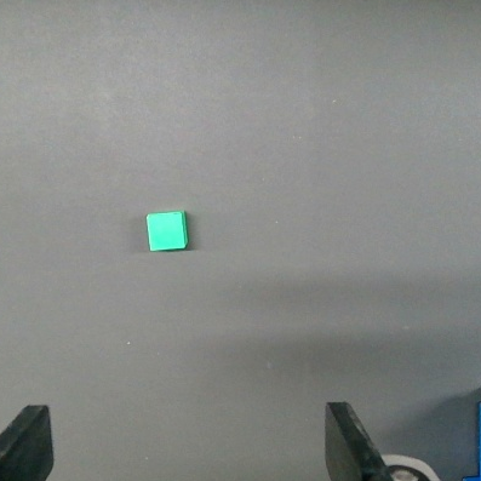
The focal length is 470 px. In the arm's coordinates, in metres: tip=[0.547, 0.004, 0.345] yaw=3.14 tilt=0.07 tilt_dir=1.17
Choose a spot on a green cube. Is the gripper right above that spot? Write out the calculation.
Green cube: pixel (169, 234)
Going straight down, the gripper lands at: (218, 266)
Error right in the image ≈ -0.048 m
Error up in the image ≈ 0.039 m
Image right, in the arm's axes = (cos(yaw), sin(yaw)) = (cos(3.14), sin(3.14)) = (-1.000, 0.002)
Image up, in the arm's axes = (-sin(yaw), cos(yaw)) = (-0.002, -1.000)
Move = error right * image right + error up * image up = -0.048 * (-1.000, 0.002) + 0.039 * (-0.002, -1.000) = (0.048, -0.039) m
Target = tip + move = (0.547, 0.004) + (0.048, -0.039) = (0.595, -0.035) m
Distance to move = sqrt(0.048^2 + (-0.039)^2) = 0.062 m
Lined up (within 0.02 m)? 0.062 >= 0.02, so no
